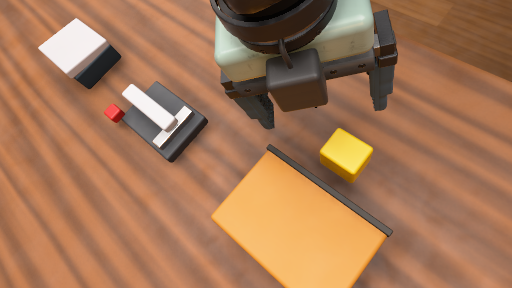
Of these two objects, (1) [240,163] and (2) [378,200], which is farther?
(1) [240,163]

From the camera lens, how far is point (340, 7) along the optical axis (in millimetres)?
170

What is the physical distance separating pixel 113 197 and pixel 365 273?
0.299m

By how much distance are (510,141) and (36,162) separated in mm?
572

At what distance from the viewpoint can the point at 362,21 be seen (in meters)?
0.164

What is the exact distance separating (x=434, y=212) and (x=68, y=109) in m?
0.489

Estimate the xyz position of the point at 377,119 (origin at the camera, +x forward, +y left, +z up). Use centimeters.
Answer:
(34.4, -13.5, 2.7)

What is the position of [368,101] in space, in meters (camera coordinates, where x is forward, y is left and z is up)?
(0.355, -0.129, 0.049)

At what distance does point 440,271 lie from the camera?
27.8cm

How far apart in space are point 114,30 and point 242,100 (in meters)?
0.359

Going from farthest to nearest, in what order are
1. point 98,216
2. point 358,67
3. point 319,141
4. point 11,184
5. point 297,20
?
point 11,184, point 98,216, point 319,141, point 358,67, point 297,20

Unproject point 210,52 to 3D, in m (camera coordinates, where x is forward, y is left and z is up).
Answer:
(0.436, 0.064, 0.129)

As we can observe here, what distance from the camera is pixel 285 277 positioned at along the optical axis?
25.2 cm

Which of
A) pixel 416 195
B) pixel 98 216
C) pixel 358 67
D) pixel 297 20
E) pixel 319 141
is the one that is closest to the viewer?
pixel 297 20

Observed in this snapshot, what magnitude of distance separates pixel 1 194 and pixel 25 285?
0.453ft

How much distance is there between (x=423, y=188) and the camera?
1.007 feet

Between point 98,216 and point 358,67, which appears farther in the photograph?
point 98,216

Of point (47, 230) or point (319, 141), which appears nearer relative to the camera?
point (319, 141)

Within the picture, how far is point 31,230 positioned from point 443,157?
1.607 feet

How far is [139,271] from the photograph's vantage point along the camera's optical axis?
0.340 meters

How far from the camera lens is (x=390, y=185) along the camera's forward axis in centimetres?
31.5

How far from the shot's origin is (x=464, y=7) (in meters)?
1.220

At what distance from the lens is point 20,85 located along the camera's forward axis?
0.501 metres
